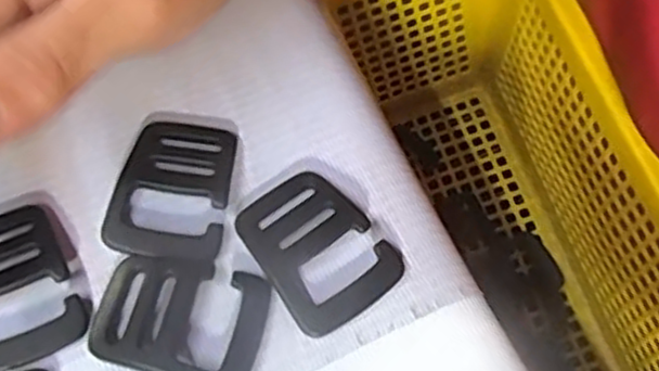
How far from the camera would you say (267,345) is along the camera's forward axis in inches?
7.87

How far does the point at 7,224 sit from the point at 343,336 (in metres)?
0.097

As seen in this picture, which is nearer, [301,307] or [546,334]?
[301,307]

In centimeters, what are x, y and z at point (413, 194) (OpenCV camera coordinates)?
(2.4, 0.3, 22.5)

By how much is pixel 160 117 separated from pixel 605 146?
18.7 cm

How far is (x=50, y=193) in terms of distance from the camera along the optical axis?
217 millimetres

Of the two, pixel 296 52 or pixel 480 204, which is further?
pixel 480 204

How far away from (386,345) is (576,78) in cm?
17.7

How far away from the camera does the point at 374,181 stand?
0.225 meters

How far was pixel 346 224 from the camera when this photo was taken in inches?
8.33

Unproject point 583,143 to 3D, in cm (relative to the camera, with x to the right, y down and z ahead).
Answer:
(11.0, -1.8, 33.5)

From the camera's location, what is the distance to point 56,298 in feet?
0.665

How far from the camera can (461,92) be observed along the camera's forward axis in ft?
1.411

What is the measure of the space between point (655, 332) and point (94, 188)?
0.778ft

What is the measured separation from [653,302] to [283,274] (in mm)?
184

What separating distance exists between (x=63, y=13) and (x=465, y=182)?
10.96 inches

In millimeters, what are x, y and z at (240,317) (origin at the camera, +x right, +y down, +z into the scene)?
(-23, 34, 202)

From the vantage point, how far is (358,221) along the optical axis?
21.2cm

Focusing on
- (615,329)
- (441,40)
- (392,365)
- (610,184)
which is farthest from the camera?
(441,40)

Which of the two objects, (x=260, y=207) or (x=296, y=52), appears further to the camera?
(x=296, y=52)

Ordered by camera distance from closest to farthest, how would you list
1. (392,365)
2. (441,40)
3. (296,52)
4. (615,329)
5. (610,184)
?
(392,365)
(296,52)
(610,184)
(615,329)
(441,40)

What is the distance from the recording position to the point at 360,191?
22.3cm

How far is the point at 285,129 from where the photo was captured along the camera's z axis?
232 mm
